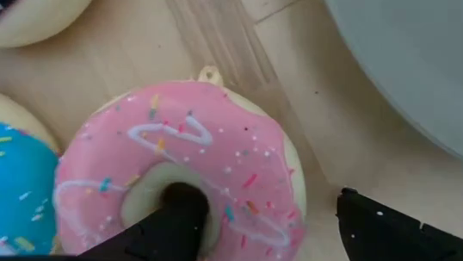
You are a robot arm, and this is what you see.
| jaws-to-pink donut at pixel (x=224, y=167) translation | Left by 2 cm, up by 2 cm, back by 2 cm |
